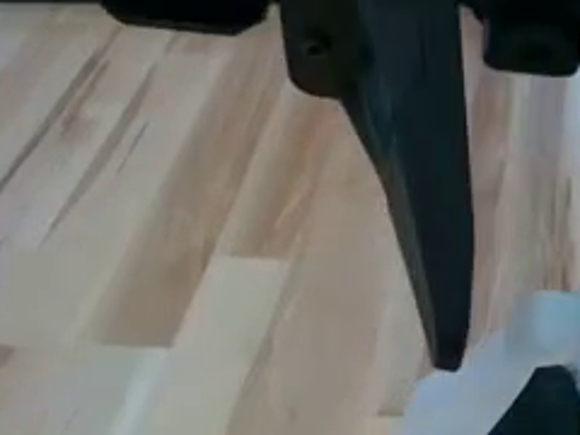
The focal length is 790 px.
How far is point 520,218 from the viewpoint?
36.0 centimetres

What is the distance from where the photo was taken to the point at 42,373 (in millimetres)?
357

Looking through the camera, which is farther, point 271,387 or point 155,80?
point 155,80

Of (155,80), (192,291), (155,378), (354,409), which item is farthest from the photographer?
(155,80)

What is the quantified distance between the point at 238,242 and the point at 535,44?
0.24 metres

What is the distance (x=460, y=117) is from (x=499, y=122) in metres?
0.31

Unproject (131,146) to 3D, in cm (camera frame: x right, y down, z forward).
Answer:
(-8.2, -3.8, 46.0)

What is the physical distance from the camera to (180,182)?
43.0 cm

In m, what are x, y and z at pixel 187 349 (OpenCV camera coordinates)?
(-0.041, 0.056, 0.349)

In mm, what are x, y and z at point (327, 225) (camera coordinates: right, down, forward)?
(19, 4, 385)

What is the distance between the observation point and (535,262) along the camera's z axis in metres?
0.34

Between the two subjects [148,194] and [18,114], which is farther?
[18,114]

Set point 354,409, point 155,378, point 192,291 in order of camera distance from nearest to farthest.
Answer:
point 354,409 < point 155,378 < point 192,291

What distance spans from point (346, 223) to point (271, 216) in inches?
1.50

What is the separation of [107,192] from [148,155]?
31 millimetres

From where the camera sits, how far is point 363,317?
0.34 meters

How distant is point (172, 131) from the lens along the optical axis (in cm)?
46.4

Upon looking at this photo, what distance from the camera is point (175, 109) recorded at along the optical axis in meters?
0.48

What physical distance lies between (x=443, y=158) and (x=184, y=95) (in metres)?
0.39

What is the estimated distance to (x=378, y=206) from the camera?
1.269ft

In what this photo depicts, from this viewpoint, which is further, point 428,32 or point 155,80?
point 155,80

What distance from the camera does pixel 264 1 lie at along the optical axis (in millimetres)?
180

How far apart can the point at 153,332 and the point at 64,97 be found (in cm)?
20.3
